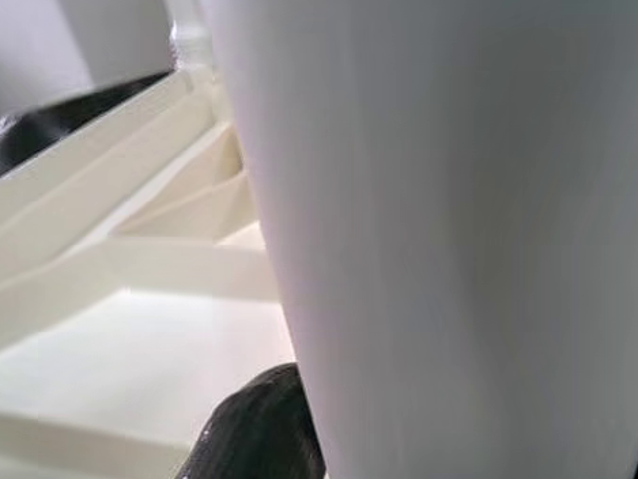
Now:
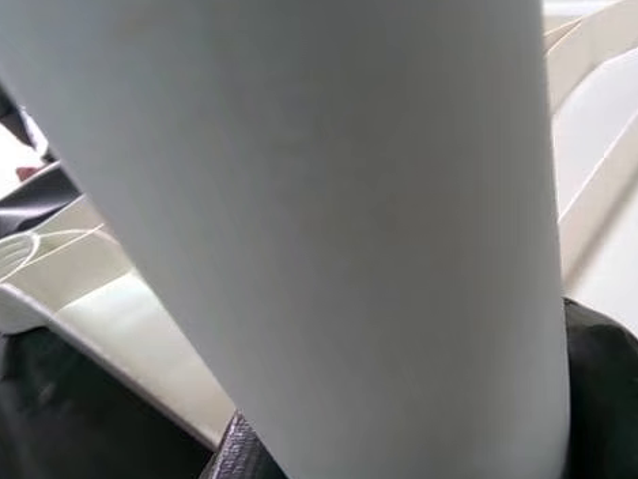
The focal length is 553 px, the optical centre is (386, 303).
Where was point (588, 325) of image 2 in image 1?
on the gripper
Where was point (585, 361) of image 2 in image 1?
on the gripper
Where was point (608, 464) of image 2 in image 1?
on the gripper
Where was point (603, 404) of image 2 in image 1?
on the gripper
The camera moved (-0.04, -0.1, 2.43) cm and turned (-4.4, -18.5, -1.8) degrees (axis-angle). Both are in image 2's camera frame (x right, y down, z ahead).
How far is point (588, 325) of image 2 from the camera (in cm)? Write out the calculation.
Match in image 1: it moves with the camera, so can't triangulate
Estimated depth: about 7.1 cm
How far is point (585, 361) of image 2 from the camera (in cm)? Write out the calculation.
Match in image 1: it moves with the camera, so can't triangulate
Estimated depth: about 6.5 cm
